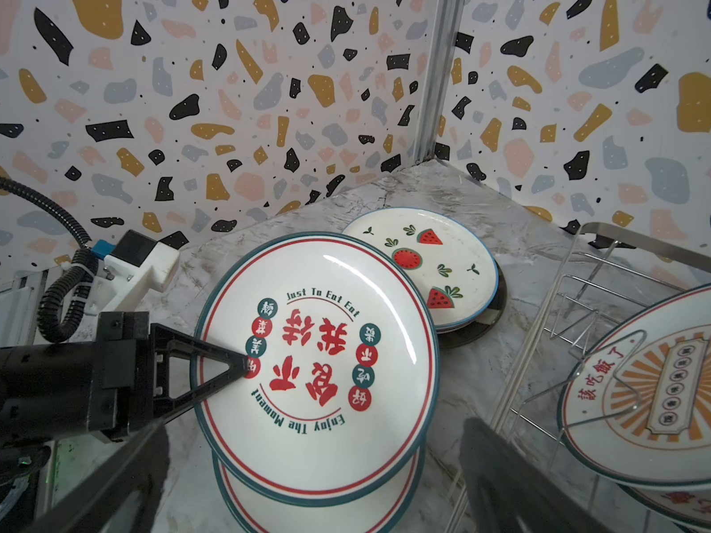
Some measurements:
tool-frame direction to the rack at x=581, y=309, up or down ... down
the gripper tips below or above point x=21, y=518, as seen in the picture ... above
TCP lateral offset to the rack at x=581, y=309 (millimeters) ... right: 337
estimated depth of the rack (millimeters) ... 373
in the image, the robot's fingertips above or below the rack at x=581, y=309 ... below
